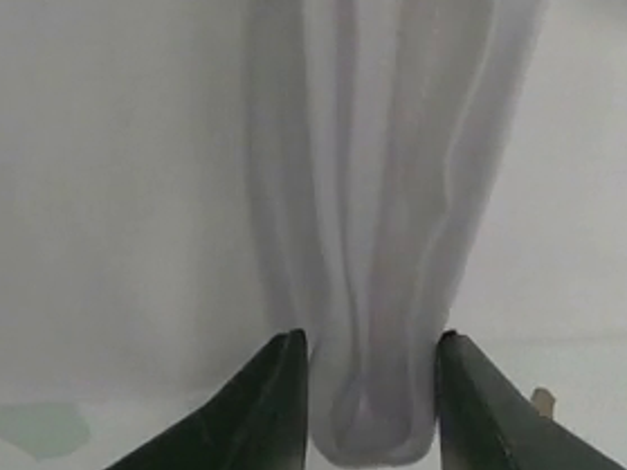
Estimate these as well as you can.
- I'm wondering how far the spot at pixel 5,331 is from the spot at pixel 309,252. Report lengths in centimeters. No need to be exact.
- 6 centimeters
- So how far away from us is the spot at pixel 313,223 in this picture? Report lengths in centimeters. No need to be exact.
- 16 centimeters
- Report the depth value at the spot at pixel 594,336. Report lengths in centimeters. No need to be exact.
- 21 centimeters
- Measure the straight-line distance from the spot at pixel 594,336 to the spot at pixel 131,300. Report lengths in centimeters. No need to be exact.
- 11 centimeters
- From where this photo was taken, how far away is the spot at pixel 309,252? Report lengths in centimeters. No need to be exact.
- 17 centimeters
